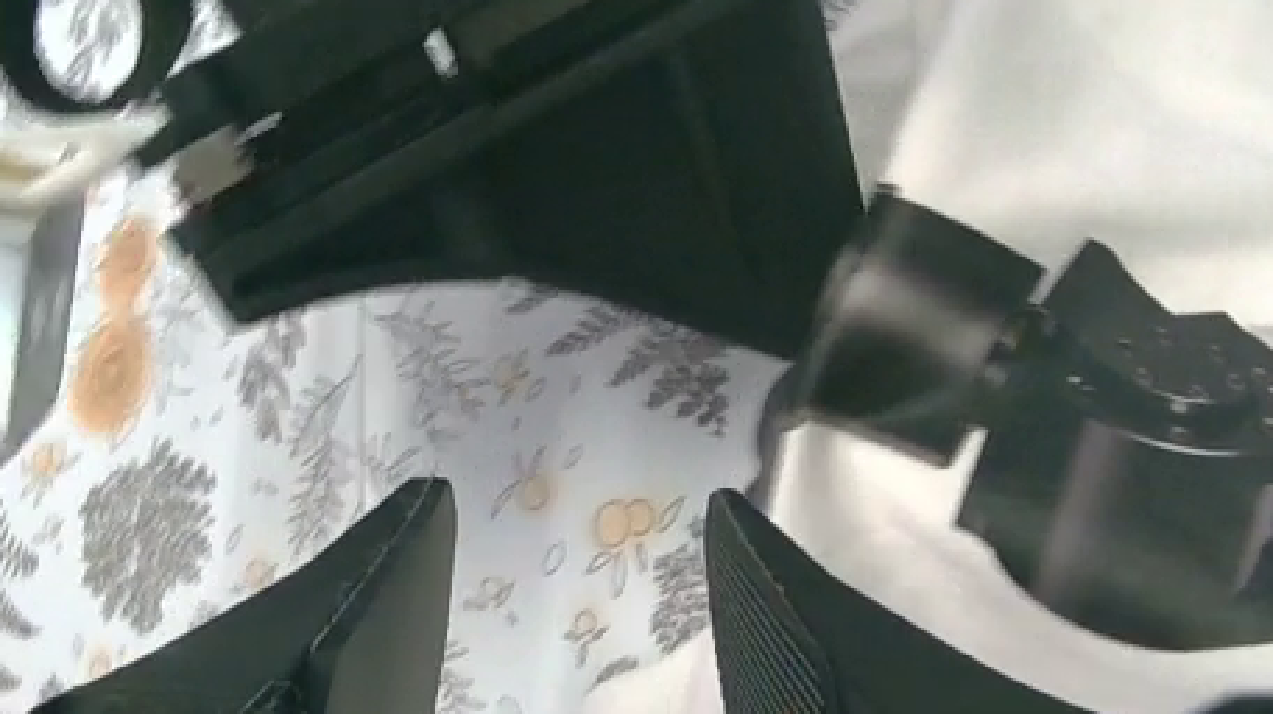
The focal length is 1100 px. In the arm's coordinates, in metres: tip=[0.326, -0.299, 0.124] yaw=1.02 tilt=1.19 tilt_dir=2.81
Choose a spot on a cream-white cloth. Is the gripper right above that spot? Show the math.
Cream-white cloth: at (1252, 107)
Going straight down, the gripper lands at: (811, 566)
Gap right in the picture ≈ 0.093 m
Gap up in the picture ≈ 0.075 m
Picture right, in the arm's axes = (cos(yaw), sin(yaw)) = (cos(1.02), sin(1.02)) = (0.523, 0.852)
Picture up, in the arm's axes = (-sin(yaw), cos(yaw)) = (-0.852, 0.523)
Move = gap right · picture right + gap up · picture up = 0.093 · (0.523, 0.852) + 0.075 · (-0.852, 0.523) = (-0.015, 0.118) m
Target = tip + move = (0.326, -0.299) + (-0.015, 0.118) = (0.311, -0.181) m
Length of the move = √((-0.015)² + 0.118²) = 0.119 m
Lined up (within 0.02 m)? 0.119 ≥ 0.02, so no
